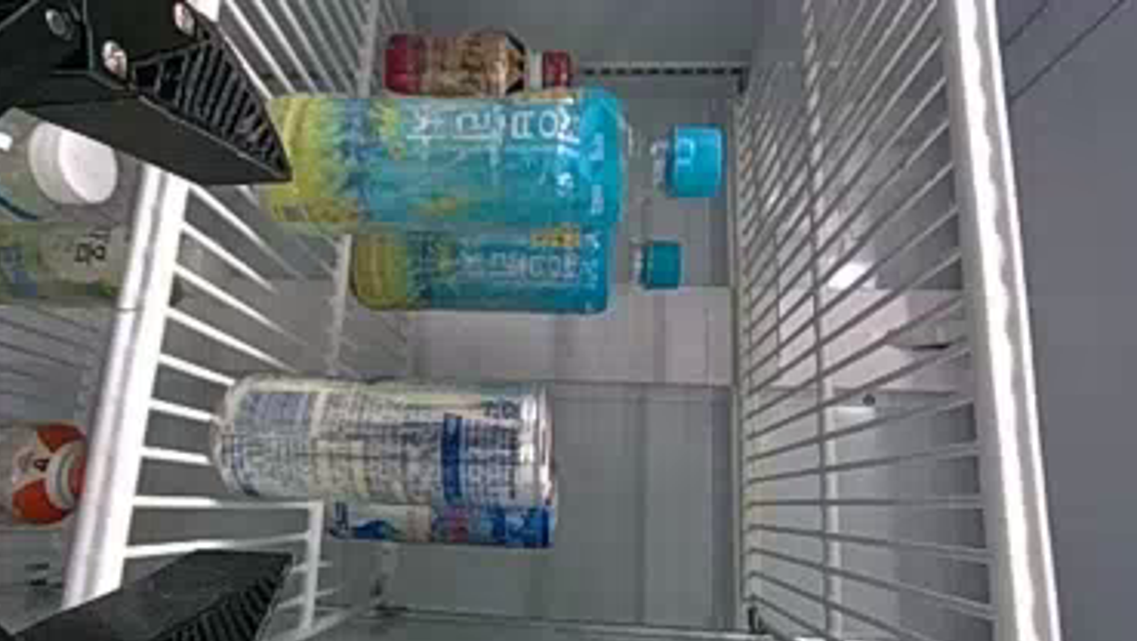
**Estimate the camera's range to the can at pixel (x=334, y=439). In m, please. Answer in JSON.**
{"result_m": 0.260}

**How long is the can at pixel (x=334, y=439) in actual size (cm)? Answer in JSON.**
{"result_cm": 13.4}

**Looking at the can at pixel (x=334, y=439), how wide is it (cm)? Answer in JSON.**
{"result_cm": 4.8}

